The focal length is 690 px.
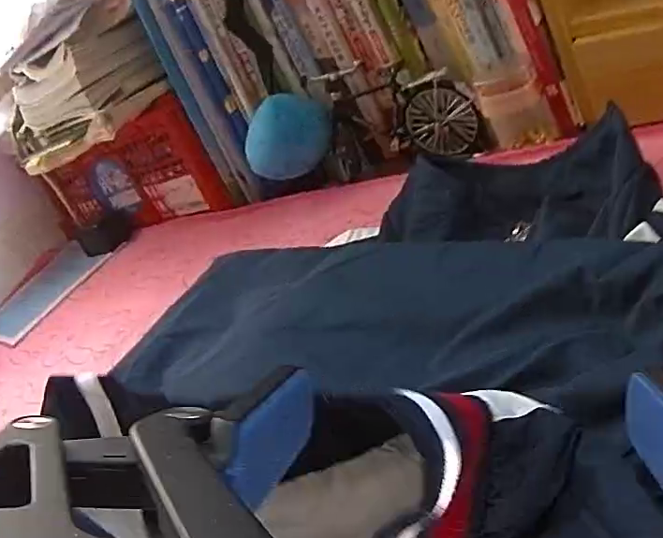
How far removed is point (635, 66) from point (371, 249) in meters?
0.21

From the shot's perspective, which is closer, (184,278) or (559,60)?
(559,60)

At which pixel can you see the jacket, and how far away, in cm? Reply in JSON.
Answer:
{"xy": [550, 307], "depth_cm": 31.0}

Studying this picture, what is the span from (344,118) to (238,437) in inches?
20.79

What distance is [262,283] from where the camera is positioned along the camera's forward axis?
0.47 metres

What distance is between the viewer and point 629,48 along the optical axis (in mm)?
409

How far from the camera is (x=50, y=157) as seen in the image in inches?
27.33

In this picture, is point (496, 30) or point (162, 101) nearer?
point (496, 30)

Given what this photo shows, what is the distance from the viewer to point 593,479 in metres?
0.23

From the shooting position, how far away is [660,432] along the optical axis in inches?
4.06

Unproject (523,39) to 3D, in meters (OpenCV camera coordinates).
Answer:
(0.138, -0.169, 0.485)

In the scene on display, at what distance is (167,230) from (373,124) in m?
0.28

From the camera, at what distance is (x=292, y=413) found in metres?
0.12

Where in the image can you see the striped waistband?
(456, 457)

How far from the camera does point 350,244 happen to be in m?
0.47

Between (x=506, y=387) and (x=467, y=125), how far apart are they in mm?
311

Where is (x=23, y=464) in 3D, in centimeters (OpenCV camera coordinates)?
(-4.2, 2.6, 8.6)

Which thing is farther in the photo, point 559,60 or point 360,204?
point 360,204

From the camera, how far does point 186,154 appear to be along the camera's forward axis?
68.8 cm
